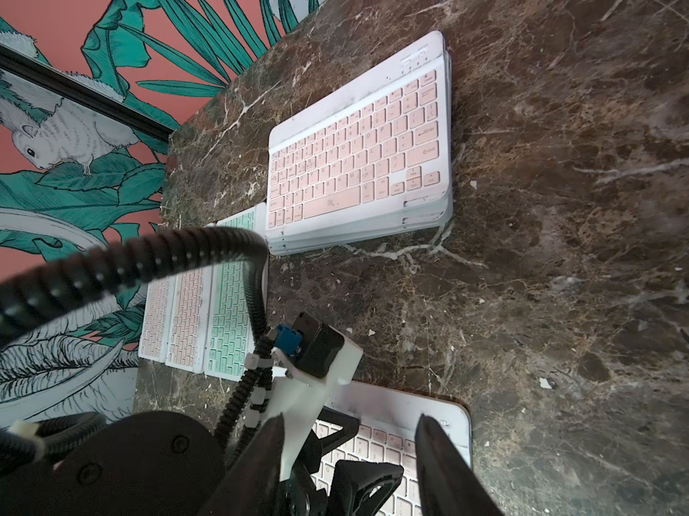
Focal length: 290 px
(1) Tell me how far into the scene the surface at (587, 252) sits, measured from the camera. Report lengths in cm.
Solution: 20.0
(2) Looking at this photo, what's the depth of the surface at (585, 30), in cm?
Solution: 22.4
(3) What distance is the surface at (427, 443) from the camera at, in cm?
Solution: 8.0
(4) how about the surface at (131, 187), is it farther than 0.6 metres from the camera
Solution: Yes
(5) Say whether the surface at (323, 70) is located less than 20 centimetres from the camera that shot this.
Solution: No
